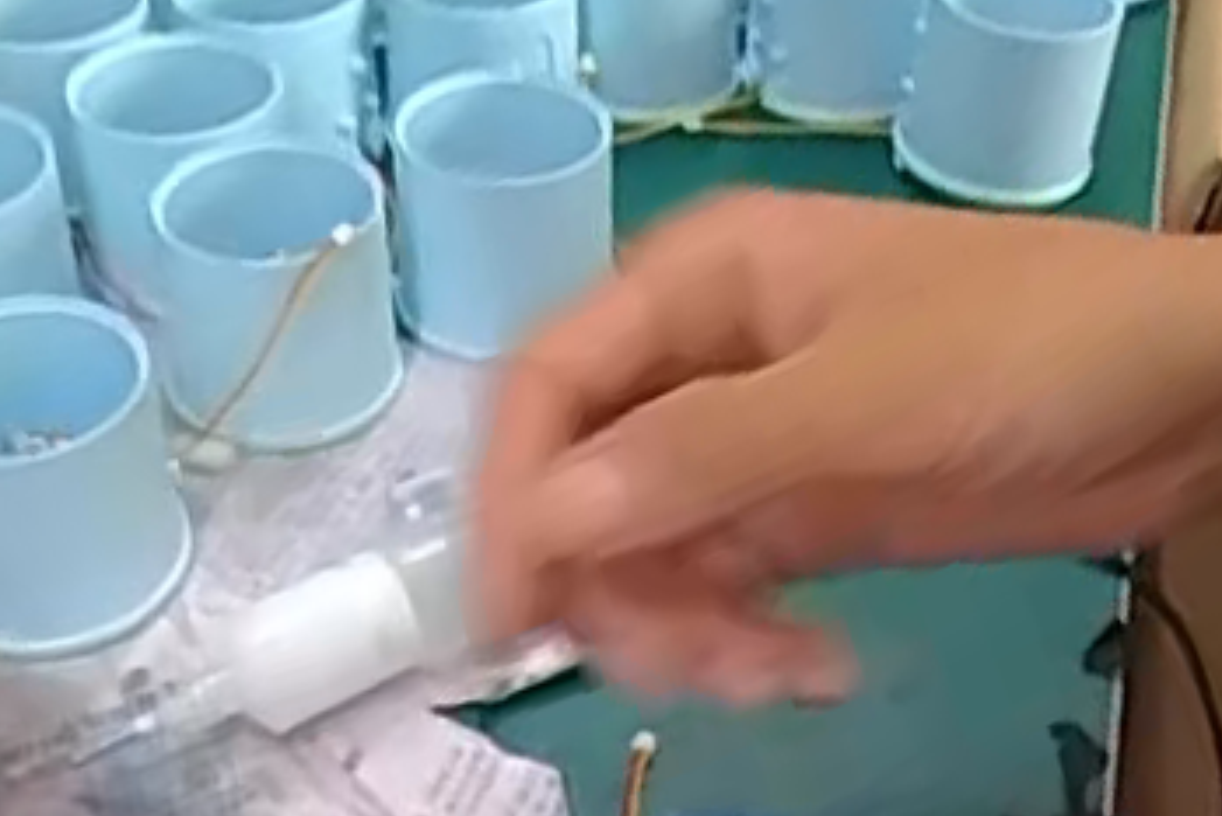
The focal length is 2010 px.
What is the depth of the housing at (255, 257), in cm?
45.7
